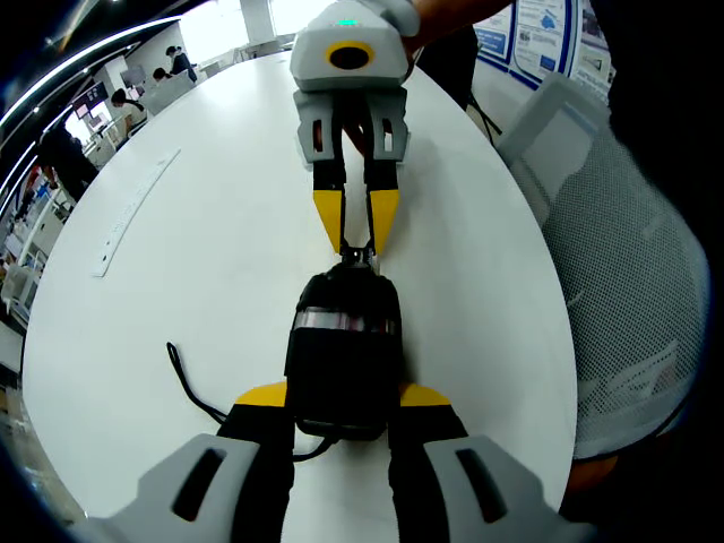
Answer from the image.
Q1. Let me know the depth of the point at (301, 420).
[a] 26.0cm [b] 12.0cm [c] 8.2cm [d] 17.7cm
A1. c

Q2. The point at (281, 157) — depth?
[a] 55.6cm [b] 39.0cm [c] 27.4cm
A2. c

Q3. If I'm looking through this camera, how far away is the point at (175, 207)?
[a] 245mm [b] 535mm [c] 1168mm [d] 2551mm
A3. a

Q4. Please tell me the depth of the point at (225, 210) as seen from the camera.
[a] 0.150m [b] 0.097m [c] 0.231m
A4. c

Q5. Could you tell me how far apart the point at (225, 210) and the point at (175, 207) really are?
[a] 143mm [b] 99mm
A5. b

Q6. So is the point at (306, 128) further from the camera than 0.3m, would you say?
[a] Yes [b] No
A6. b

